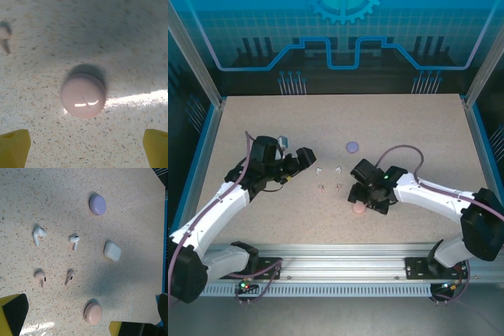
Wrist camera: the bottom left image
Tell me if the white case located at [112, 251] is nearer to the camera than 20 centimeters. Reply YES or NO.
NO
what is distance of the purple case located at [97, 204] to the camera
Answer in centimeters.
The camera is 33 centimeters from the purple case located at [97, 204].
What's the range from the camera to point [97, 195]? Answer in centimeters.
Close to 33 centimeters.
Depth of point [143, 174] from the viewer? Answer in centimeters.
54 centimeters, roughly.
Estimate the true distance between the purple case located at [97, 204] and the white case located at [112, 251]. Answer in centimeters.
Best guess: 13 centimeters.
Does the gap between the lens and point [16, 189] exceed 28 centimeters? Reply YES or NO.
NO
